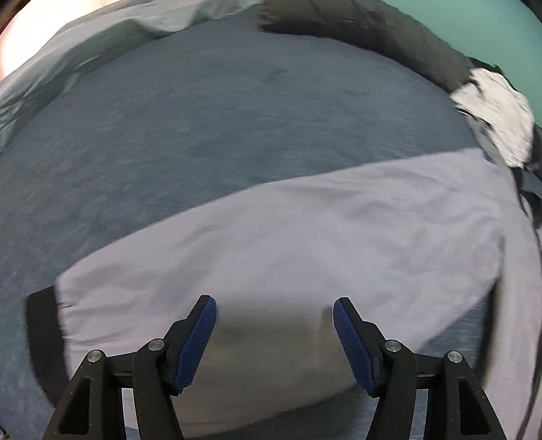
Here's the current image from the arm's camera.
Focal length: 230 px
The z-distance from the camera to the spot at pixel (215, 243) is 136 millimeters.
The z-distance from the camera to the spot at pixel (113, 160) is 172 millimeters.
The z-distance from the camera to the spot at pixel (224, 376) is 105 millimeters.
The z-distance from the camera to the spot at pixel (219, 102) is 232 millimeters.
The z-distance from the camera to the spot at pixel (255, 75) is 280 millimeters.
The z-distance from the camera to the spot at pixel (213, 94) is 240 millimeters.
